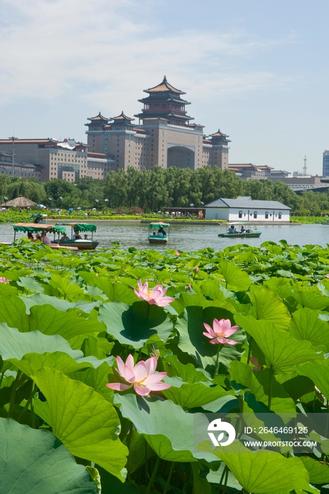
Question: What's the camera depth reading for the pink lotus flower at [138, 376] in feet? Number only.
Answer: 9.4

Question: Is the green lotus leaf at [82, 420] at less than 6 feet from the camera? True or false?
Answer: False.

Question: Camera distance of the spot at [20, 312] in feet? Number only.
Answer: 9.9

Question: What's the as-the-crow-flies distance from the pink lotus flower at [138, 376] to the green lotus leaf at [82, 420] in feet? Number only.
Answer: 0.8

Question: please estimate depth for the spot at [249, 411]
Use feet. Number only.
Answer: 9.4

